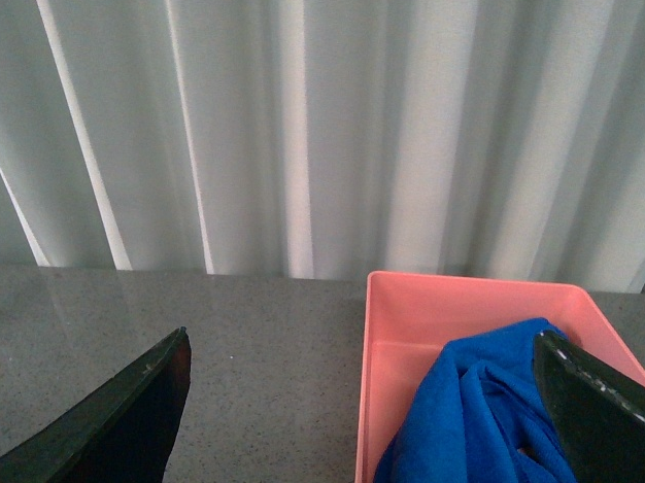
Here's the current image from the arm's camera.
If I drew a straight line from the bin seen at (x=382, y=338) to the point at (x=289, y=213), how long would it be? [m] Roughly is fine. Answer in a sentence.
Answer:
The bin seen at (x=382, y=338) and the point at (x=289, y=213) are 0.23 meters apart.
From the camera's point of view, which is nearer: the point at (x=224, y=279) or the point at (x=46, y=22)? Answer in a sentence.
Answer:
Out of the point at (x=224, y=279) and the point at (x=46, y=22), closest to the camera is the point at (x=46, y=22).
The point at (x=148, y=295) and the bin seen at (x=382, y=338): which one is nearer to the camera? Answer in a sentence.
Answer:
In the depth comparison of the point at (x=148, y=295) and the bin seen at (x=382, y=338), the closer one is the bin seen at (x=382, y=338).
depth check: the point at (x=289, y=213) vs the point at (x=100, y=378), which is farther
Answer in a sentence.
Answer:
Of the point at (x=289, y=213) and the point at (x=100, y=378), the more distant from the viewpoint is the point at (x=289, y=213).
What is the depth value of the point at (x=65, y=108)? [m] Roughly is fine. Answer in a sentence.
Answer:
The distance between the lens and the point at (x=65, y=108) is 0.57 meters.
